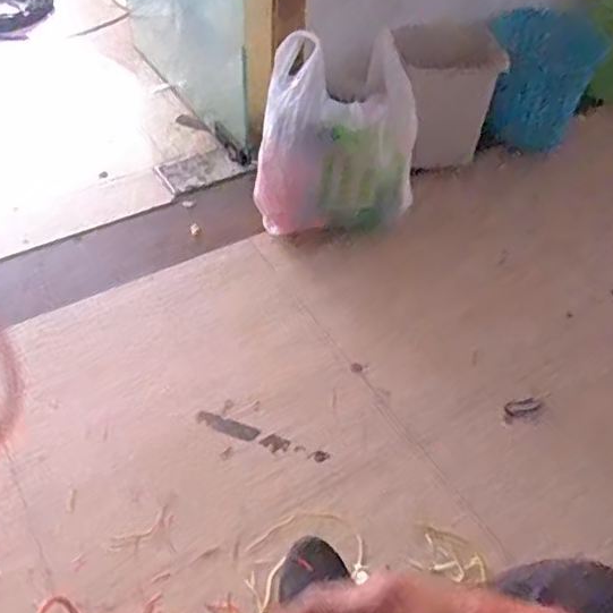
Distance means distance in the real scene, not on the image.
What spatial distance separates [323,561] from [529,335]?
0.739m

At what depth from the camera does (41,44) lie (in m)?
2.172

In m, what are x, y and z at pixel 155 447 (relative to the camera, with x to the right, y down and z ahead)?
(-0.246, 0.229, 1.088)

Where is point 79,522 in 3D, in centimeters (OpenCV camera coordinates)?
(-33.9, 32.3, 100.0)

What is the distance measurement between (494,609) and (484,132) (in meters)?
1.390

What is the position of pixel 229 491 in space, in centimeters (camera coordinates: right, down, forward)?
(-12.0, 28.8, 104.6)

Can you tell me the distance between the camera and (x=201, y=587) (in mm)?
943

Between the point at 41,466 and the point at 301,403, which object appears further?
the point at 301,403

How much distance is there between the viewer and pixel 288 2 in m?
1.368

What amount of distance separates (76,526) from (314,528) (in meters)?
0.354

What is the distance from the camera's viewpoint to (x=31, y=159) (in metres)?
1.689

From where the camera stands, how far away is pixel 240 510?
102.7cm

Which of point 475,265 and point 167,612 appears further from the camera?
point 475,265

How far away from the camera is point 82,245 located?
56.76 inches

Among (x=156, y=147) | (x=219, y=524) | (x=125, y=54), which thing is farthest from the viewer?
(x=125, y=54)

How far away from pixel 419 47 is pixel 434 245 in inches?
20.09

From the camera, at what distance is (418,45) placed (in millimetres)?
1607

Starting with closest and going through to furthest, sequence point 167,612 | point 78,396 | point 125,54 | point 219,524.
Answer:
point 167,612, point 219,524, point 78,396, point 125,54

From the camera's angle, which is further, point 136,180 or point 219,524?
point 136,180

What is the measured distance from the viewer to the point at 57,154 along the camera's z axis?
1.670m

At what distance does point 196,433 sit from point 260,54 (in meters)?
0.837

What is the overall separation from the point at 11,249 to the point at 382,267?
78.8cm

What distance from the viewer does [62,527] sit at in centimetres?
98.9
